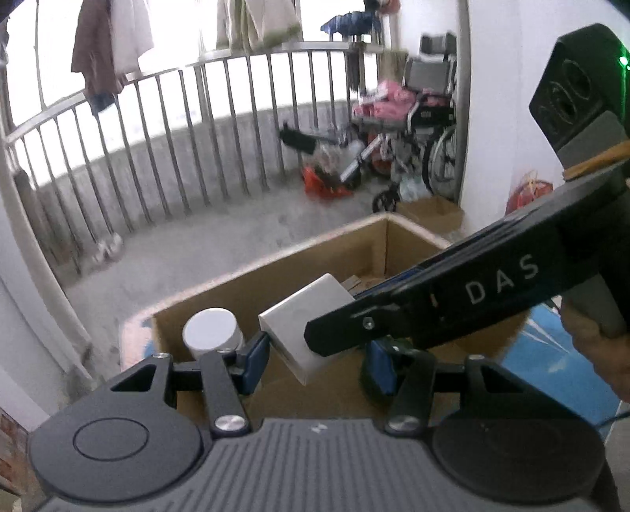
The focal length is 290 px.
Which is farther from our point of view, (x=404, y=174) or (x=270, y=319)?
(x=404, y=174)

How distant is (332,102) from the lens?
1.99m

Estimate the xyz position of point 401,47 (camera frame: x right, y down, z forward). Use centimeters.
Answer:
(69.3, -181.4, 181.9)

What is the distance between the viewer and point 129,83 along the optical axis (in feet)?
4.12

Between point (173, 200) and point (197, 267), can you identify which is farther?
point (173, 200)

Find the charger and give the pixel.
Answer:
[305, 321]

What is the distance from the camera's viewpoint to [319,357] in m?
0.14

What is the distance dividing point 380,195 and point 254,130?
1.04 m

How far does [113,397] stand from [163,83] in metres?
2.03

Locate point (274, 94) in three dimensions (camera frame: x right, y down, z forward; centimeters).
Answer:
(-29.5, -122.5, 178.0)

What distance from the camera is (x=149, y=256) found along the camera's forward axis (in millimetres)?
1529

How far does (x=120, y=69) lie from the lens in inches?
34.35

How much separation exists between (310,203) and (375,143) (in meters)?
0.66

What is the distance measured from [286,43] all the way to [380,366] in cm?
212.7

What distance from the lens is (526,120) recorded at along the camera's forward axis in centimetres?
90.9

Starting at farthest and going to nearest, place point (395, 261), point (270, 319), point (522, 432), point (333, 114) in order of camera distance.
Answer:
point (333, 114) → point (395, 261) → point (270, 319) → point (522, 432)

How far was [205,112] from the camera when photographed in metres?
1.66

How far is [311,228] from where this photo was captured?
64.02 inches
